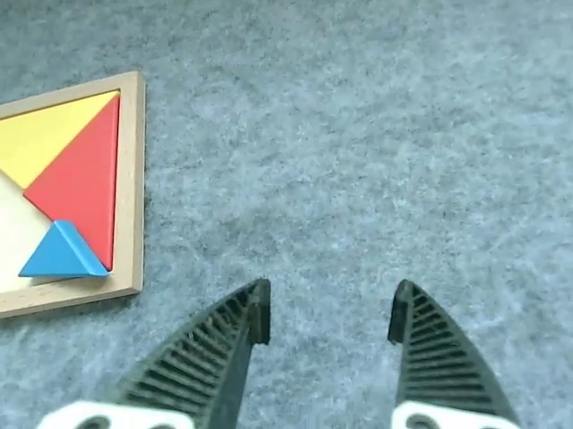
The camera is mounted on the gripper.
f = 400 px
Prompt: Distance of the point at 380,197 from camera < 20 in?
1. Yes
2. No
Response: 1.

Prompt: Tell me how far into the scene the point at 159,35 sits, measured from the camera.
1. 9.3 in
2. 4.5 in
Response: 1.

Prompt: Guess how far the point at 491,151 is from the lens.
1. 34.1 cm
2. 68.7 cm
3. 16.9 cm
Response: 3.

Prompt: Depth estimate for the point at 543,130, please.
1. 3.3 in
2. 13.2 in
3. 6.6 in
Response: 3.

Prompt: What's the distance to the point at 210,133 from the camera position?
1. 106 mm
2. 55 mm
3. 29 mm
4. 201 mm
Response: 4.

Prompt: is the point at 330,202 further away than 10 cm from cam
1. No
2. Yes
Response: 2.

